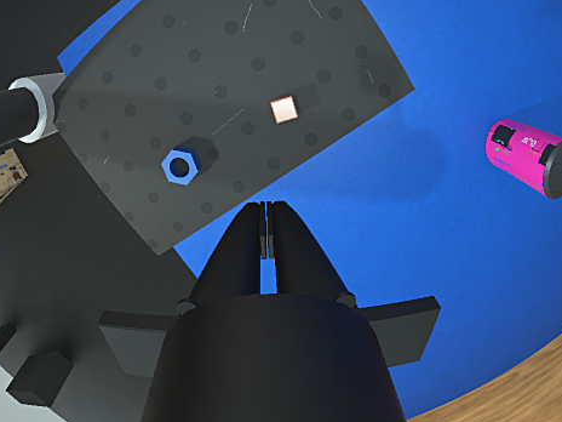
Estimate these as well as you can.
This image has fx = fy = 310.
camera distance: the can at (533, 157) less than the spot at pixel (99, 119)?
yes

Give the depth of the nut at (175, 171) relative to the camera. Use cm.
around 34.7 cm

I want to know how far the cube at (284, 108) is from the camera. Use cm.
around 30.4 cm

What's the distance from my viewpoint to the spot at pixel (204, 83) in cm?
around 31.2 cm

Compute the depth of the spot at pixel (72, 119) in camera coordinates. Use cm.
around 32.5 cm

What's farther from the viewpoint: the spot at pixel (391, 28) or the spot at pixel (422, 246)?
the spot at pixel (422, 246)

